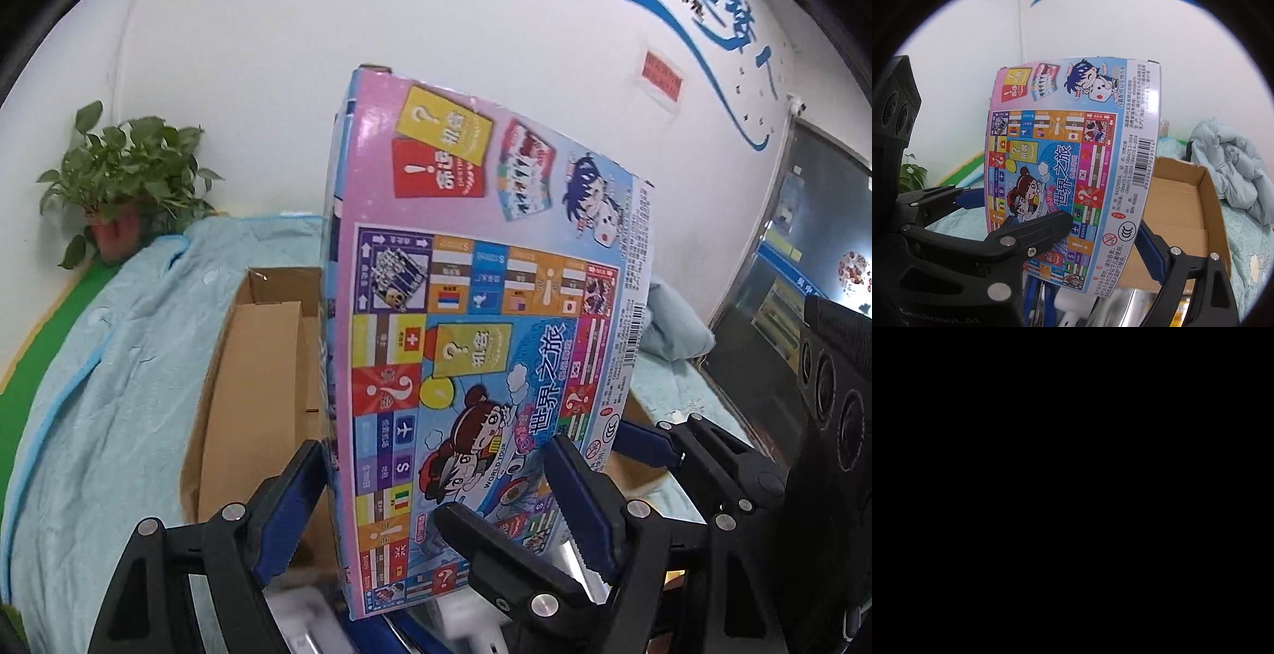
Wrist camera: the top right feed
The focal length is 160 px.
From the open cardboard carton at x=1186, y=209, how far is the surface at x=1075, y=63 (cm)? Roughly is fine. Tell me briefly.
I'd say 39 cm.

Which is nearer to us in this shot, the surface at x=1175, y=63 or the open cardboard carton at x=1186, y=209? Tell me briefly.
The closer one is the open cardboard carton at x=1186, y=209.

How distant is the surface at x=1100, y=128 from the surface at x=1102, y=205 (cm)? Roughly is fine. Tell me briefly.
Best guess: 5 cm.

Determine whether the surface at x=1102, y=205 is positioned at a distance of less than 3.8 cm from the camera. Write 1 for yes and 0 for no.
0

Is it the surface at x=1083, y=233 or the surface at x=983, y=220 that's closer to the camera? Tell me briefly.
Closer: the surface at x=1083, y=233

